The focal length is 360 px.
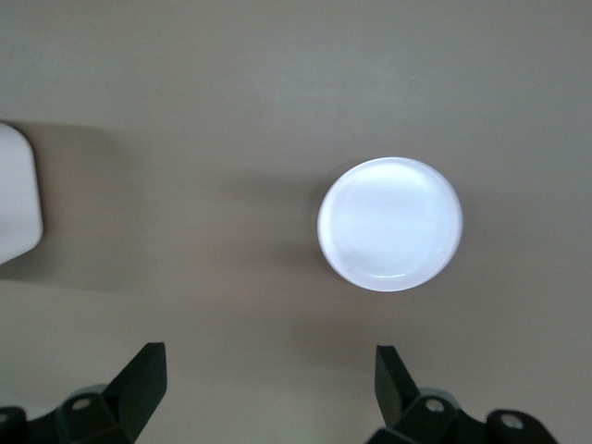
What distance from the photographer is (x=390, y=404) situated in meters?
0.127

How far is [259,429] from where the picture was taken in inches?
23.60

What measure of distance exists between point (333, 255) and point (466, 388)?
291 mm

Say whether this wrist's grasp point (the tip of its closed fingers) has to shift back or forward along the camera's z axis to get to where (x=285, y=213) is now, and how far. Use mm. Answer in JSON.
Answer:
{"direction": "forward", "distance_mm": 341}

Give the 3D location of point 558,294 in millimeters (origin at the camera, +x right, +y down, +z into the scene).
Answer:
(356, 97, 485)

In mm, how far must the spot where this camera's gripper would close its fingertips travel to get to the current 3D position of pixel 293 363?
428

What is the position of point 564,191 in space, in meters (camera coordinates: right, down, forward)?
(0.341, -0.040, 0.454)

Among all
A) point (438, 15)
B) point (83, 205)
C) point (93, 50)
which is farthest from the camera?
point (83, 205)

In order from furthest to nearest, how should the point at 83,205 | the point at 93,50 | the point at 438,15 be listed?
the point at 83,205 → the point at 93,50 → the point at 438,15

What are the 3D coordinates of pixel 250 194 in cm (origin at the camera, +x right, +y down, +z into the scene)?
(-6.8, -4.1, 50.4)

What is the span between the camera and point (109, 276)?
56.3cm

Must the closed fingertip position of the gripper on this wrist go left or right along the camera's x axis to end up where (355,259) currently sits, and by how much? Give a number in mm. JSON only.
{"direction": "right", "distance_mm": 91}

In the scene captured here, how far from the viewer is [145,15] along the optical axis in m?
0.463

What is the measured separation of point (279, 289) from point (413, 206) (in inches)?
8.89

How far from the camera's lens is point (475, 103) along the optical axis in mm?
442

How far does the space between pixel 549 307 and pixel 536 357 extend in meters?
0.079

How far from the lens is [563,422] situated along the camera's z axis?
0.529m

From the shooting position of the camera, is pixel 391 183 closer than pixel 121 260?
Yes

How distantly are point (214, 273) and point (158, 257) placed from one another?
8.9cm

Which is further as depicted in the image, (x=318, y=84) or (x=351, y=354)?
(x=351, y=354)

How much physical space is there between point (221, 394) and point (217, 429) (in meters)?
0.073

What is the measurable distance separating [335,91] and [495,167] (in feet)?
0.748

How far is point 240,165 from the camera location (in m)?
0.496

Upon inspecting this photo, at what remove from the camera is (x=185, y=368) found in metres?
0.587

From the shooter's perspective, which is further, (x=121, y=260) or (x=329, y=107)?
(x=121, y=260)

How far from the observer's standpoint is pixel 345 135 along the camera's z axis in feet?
1.542

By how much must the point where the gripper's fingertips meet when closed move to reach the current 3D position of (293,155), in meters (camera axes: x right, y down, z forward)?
(0.004, -0.151, 0.320)
